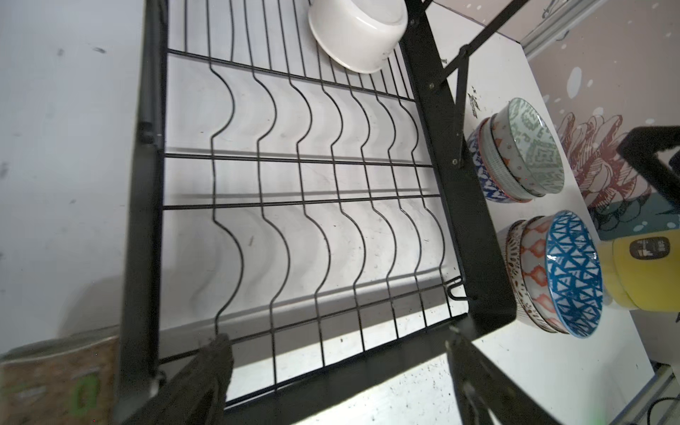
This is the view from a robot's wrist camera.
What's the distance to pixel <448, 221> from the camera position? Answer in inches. roughly 12 in
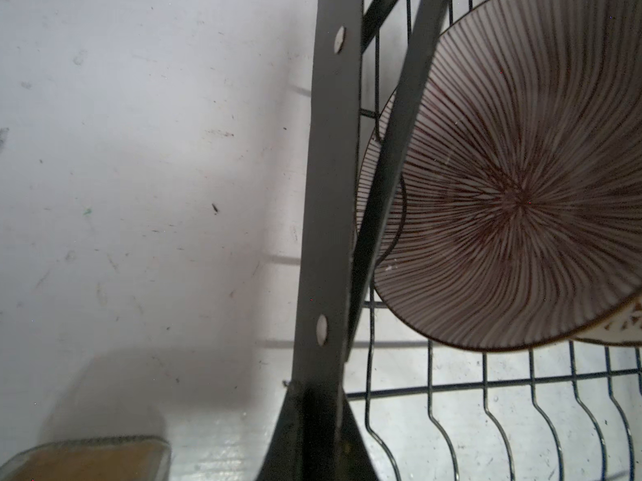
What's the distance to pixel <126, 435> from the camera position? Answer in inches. roughly 4 in
